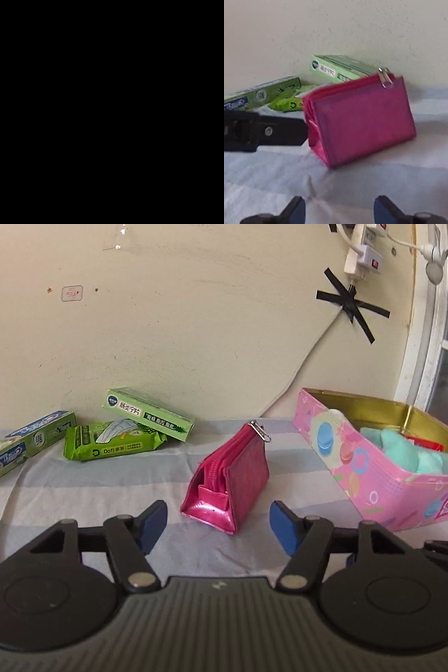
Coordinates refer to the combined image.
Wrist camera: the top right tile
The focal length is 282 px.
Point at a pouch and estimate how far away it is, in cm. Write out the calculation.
Position in the image: (361, 120)
Edges: (348, 81), (367, 156)
Size in pixels = sqrt((367 - 348)^2 + (156 - 81)^2) = 77 px
Real size: about 7.0 cm
Depth = focal length * real size / size in pixels = 282 * 7.0 / 77 = 25.6 cm
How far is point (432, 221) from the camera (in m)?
0.091
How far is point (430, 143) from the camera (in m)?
0.270
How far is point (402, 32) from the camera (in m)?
0.425
